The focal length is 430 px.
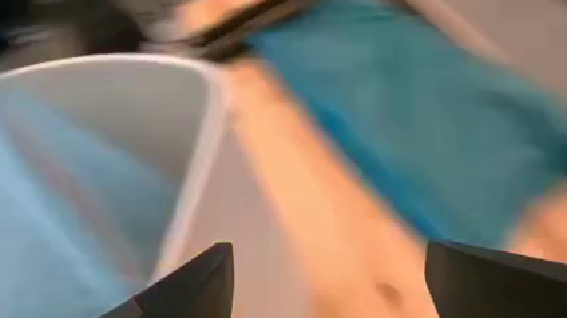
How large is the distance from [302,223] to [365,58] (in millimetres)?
241

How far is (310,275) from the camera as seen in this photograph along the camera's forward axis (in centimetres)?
44.7

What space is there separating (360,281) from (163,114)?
274mm

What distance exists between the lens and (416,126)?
0.487 m

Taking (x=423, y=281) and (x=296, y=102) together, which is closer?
(x=423, y=281)

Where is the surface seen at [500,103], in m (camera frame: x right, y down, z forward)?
(0.226, -0.057, 0.450)

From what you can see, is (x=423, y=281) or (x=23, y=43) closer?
(x=423, y=281)

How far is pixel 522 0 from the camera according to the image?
1.582 m

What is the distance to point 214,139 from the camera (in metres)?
0.199

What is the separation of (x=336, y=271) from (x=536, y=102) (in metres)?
0.265

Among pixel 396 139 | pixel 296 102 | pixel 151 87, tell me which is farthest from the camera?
pixel 296 102

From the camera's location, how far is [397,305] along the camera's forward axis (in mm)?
407

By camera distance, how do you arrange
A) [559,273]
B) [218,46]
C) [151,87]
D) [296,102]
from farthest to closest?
1. [218,46]
2. [296,102]
3. [151,87]
4. [559,273]

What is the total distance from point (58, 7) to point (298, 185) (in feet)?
1.167

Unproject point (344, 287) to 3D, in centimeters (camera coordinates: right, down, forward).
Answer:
(6.1, 13.0, 43.0)

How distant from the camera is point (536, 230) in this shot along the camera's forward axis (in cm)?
40.9

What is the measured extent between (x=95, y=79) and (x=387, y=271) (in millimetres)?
317

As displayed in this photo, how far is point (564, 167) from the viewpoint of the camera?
0.414m

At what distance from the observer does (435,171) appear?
1.496 ft

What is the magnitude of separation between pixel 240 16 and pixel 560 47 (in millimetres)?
1237

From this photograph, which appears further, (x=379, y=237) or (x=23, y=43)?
(x=23, y=43)

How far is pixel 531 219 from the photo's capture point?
1.361 feet

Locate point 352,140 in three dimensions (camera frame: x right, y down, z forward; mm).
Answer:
(81, -21, 512)
